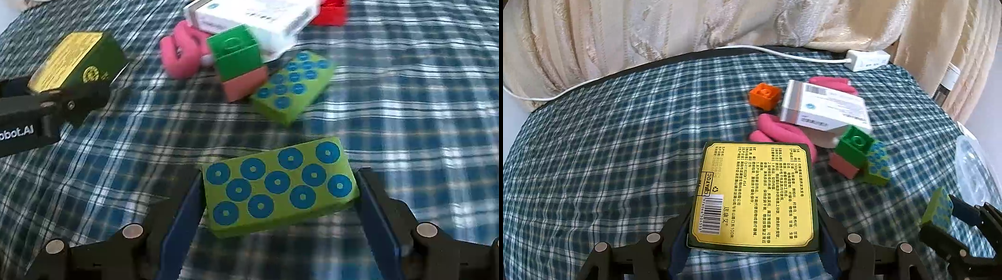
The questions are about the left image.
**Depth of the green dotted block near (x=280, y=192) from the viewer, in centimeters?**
Maybe 10.7 cm.

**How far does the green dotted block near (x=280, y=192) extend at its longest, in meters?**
It measures roughly 0.059 m.

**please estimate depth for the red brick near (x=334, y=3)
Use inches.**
10.0 in.

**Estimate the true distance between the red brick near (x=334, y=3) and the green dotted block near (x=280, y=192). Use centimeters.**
Roughly 19.9 cm.

